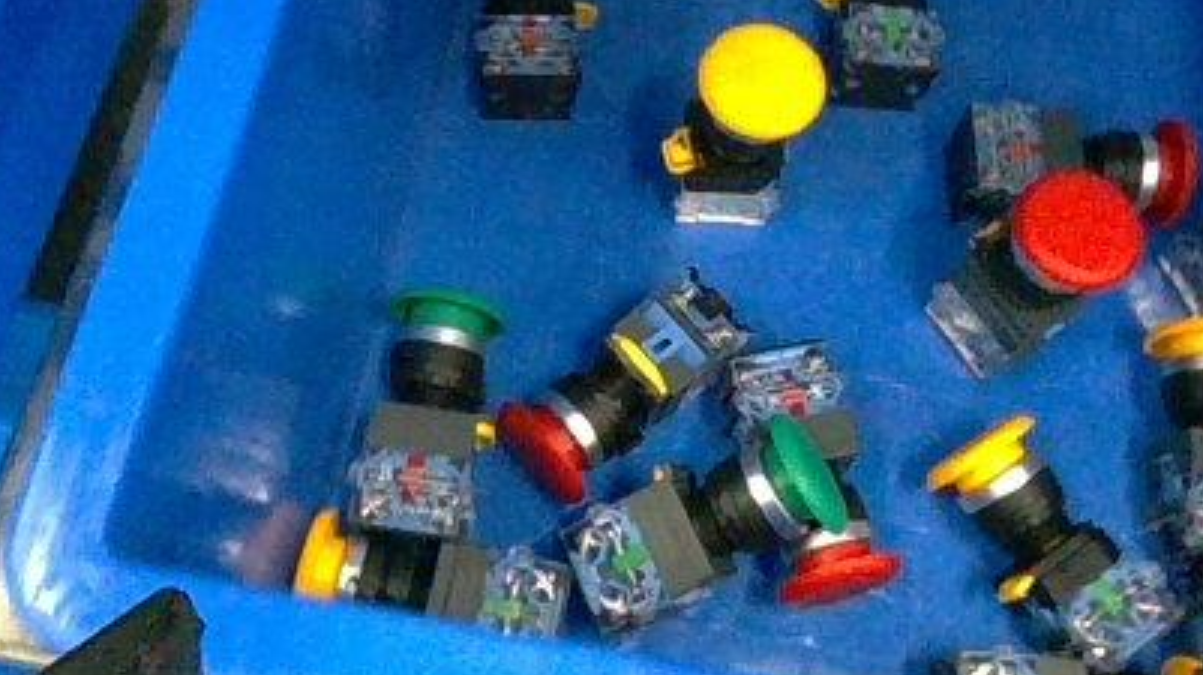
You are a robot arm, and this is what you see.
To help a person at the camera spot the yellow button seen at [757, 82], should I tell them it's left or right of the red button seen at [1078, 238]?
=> Left.
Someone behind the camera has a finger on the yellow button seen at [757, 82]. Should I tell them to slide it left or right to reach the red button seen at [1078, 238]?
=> Right.
